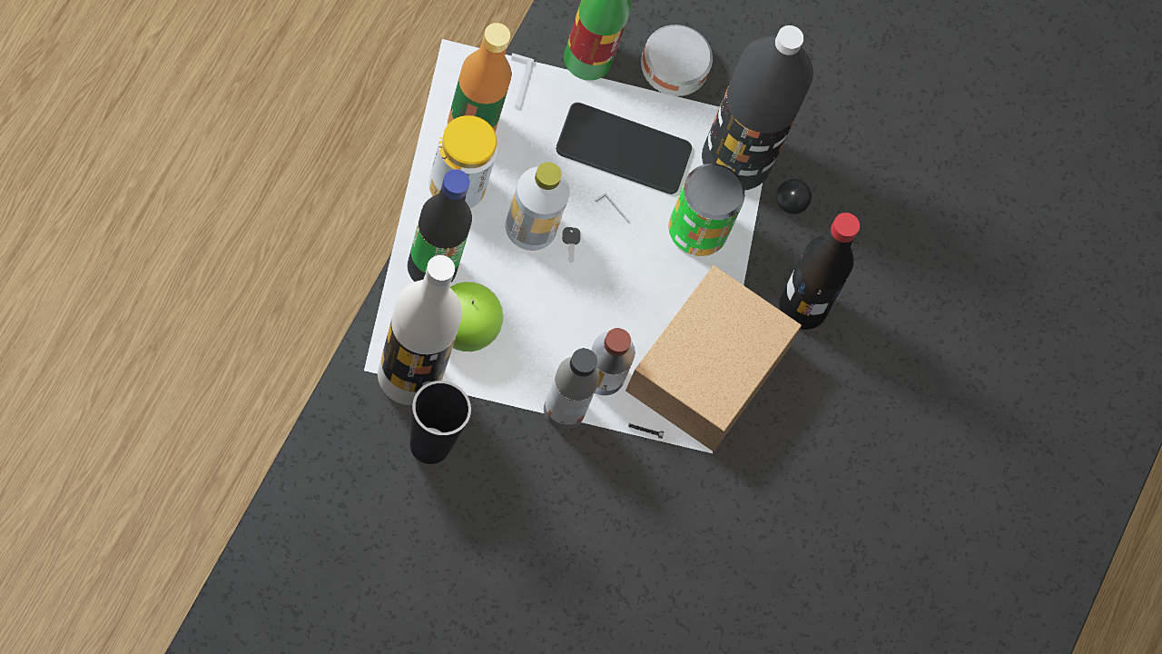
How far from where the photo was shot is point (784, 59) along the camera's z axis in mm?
3990

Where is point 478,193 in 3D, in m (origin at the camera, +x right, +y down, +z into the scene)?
(-0.122, -0.158, 4.135)

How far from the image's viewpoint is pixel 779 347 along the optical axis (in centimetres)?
408.5

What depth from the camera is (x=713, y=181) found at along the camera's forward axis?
411.1cm

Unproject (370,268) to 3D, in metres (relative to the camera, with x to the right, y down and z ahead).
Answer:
(-0.307, -0.085, 5.064)

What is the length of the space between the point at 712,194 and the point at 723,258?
119 millimetres

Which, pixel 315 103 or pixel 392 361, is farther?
pixel 315 103

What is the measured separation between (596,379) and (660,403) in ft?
0.405

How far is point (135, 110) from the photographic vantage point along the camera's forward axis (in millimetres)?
5107

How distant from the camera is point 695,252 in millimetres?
4177

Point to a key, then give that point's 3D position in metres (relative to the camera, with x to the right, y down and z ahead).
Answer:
(571, 240), at (-0.011, -0.104, 4.170)

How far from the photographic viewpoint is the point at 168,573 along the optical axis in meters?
4.825

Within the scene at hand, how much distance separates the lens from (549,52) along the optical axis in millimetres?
4274

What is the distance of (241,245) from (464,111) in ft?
3.254

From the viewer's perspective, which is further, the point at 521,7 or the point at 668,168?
the point at 521,7

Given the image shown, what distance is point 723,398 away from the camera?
13.277 feet

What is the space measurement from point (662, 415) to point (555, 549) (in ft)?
0.705
